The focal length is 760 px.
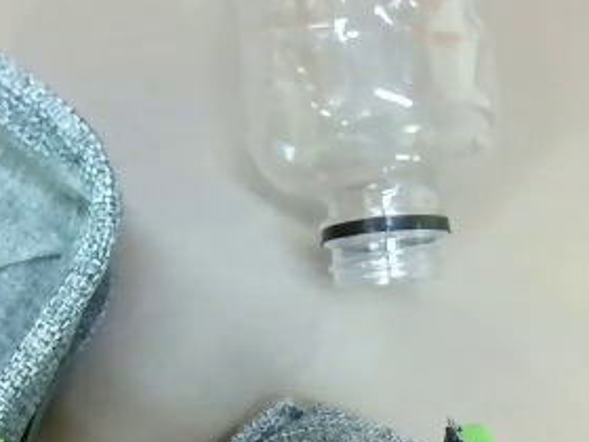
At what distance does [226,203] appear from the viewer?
0.876 ft

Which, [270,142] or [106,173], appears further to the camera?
[270,142]

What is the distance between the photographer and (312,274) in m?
0.271

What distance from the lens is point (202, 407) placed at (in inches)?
9.97

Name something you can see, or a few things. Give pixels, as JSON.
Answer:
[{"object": "clear plastic bottle", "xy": [358, 24]}]

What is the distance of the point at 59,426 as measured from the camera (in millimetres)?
239

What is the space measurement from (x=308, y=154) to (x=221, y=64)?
6.6cm

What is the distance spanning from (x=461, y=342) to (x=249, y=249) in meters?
0.089

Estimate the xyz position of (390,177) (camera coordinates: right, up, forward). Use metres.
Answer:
(0.029, 0.013, 0.225)

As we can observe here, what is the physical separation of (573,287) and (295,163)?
13.8cm

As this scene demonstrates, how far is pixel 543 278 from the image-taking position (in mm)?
296

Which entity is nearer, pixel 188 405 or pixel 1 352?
pixel 1 352

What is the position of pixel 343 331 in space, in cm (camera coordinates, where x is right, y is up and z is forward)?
(1.8, -3.9, 27.1)

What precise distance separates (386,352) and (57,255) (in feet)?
0.401

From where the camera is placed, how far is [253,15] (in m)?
0.276

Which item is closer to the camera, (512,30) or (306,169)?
(306,169)

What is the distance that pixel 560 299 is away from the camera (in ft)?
0.973

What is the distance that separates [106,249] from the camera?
0.516 ft
